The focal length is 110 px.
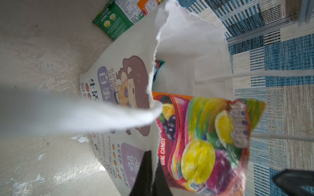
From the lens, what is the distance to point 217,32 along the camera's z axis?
0.468 feet

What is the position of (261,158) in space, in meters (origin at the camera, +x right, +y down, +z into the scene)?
(0.607, 0.326, 0.602)

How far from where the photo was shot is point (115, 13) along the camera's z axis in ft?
0.970

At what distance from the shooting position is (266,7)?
0.499 meters

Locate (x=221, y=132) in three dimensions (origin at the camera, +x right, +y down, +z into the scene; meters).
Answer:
(0.073, 0.036, 0.112)

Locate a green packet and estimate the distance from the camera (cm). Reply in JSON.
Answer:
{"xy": [115, 22], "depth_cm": 29.9}

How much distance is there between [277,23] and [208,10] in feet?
1.281

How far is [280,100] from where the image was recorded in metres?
0.559

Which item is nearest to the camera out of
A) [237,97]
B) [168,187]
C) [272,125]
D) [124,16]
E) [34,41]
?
[168,187]

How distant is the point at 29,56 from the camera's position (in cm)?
21.5

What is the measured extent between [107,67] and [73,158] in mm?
243

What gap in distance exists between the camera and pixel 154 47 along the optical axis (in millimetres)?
79

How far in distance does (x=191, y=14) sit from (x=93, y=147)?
31.0 centimetres

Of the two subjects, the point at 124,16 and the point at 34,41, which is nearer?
the point at 34,41

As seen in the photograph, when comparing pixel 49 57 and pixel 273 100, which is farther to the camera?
pixel 273 100

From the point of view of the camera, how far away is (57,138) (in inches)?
9.36

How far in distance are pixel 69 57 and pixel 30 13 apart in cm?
9.6

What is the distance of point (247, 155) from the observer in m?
0.108
